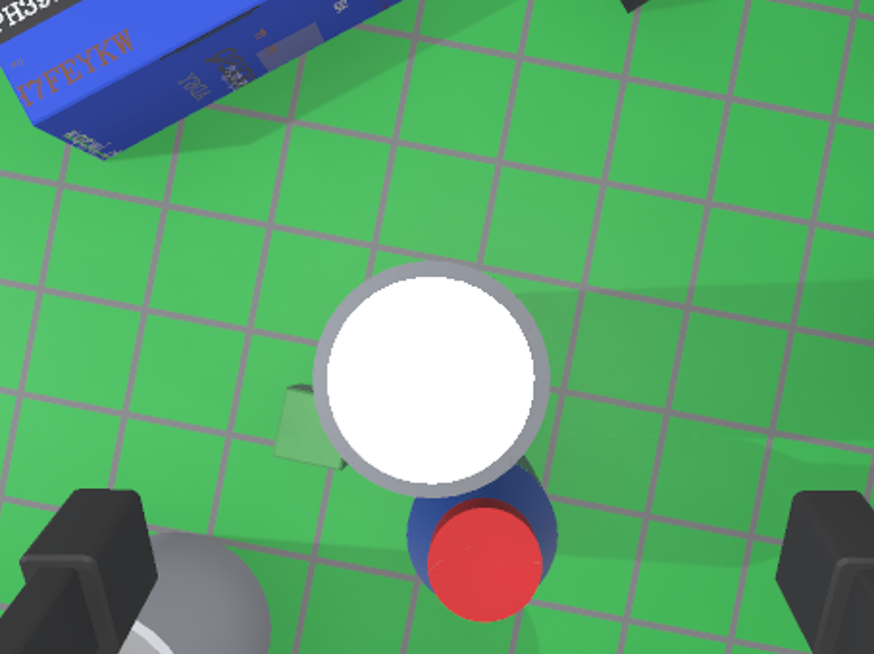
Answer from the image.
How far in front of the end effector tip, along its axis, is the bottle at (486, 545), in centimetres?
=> 7.0 centimetres
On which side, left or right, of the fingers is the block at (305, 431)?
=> left
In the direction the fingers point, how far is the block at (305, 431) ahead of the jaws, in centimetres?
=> 14.6 centimetres
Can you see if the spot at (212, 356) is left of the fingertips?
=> yes
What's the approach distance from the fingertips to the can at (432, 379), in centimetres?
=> 5.9 centimetres
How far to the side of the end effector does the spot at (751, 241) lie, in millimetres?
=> 111 millimetres right
